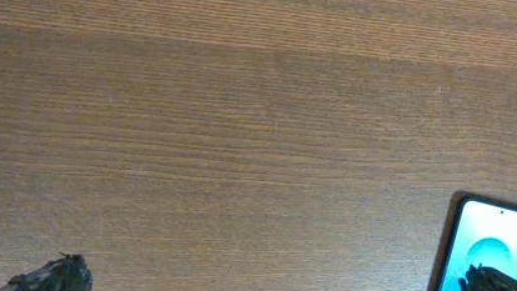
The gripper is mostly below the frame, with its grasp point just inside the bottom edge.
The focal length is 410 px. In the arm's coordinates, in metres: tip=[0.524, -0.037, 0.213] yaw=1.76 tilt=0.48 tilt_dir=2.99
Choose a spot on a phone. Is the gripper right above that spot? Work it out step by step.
Phone: pixel (492, 230)
Where the gripper would land: (232, 183)
Gap right in the image ≈ 0.219 m
Gap up in the image ≈ -0.040 m
Image right, in the arm's axes = (cos(yaw), sin(yaw)) = (cos(1.76), sin(1.76)) = (-0.188, 0.982)
Image up, in the arm's axes = (-sin(yaw), cos(yaw)) = (-0.982, -0.188)
Move = gap right * image right + gap up * image up = 0.219 * (-0.188, 0.982) + (-0.040) * (-0.982, -0.188) = (-0.002, 0.223) m
New position = tip + move = (0.524, -0.037) + (-0.002, 0.223) = (0.522, 0.186) m
Distance to move = sqrt((-0.002)^2 + 0.223^2) = 0.223 m
Lined up (within 0.02 m)? 0.223 >= 0.02, so no
